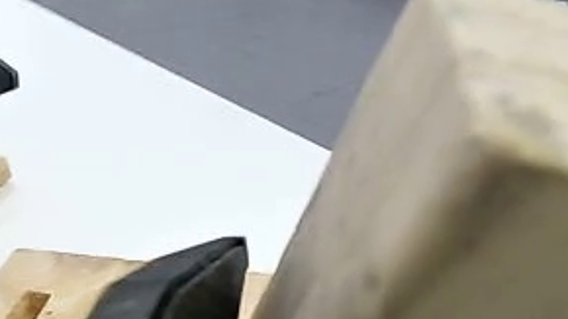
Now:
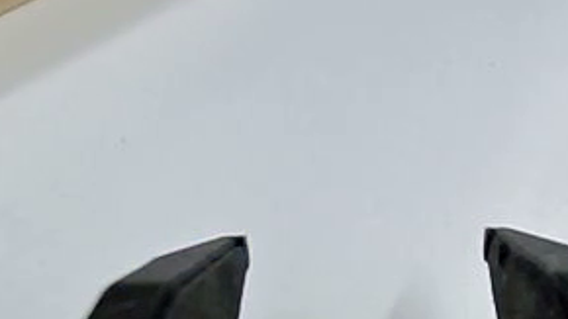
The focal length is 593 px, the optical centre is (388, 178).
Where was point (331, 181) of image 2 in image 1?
out of view
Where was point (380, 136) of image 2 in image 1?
out of view
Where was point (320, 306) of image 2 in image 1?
out of view
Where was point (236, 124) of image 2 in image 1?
out of view
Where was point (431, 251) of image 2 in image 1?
out of view
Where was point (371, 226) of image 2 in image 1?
out of view
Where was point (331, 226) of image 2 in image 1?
out of view
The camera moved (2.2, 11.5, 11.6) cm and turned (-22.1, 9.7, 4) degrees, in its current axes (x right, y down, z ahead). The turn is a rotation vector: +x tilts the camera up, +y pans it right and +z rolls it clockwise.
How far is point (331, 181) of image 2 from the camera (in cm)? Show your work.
Same point in image 1: out of view, so can't triangulate
Estimated depth ≈ 15.6 cm
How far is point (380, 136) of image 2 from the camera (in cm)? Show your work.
Same point in image 1: out of view, so can't triangulate
Estimated depth ≈ 17.0 cm
